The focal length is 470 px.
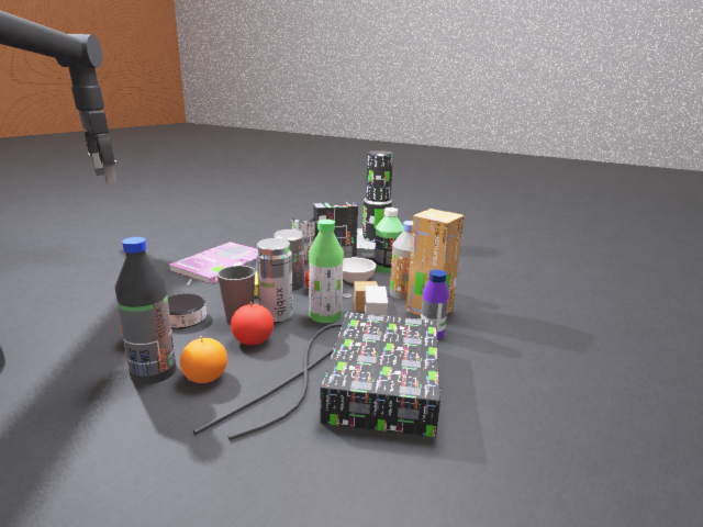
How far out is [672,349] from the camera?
2.776 ft

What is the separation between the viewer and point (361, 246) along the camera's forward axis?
1.231 m

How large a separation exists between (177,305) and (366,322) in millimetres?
360

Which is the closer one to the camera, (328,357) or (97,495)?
(97,495)

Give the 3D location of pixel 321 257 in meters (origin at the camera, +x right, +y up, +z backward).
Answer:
(-0.055, 0.011, -0.857)

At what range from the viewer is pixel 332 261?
86.2 centimetres

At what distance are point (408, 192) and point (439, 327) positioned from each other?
3.877 feet

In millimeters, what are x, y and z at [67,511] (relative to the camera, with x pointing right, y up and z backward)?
(-303, -264, -505)

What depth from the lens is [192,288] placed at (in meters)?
1.036

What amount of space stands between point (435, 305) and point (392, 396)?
26.3 centimetres

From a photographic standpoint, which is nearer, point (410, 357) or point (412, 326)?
point (410, 357)

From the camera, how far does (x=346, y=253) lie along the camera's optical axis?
1129 mm

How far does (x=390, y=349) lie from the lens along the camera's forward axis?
0.712 meters

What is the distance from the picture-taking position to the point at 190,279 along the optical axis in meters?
1.070

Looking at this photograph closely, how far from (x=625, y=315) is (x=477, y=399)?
1.533 ft

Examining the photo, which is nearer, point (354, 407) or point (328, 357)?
point (354, 407)

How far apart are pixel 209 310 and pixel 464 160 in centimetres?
217.1

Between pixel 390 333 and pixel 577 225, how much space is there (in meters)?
1.088

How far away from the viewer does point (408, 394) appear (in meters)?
0.611

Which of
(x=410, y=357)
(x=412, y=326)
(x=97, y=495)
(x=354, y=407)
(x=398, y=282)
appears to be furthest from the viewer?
(x=398, y=282)

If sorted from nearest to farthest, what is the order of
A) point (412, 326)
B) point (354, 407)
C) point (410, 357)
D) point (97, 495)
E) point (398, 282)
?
point (97, 495) → point (354, 407) → point (410, 357) → point (412, 326) → point (398, 282)

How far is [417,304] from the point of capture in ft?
3.073

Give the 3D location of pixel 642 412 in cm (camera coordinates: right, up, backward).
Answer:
(41.8, -21.4, -68.2)
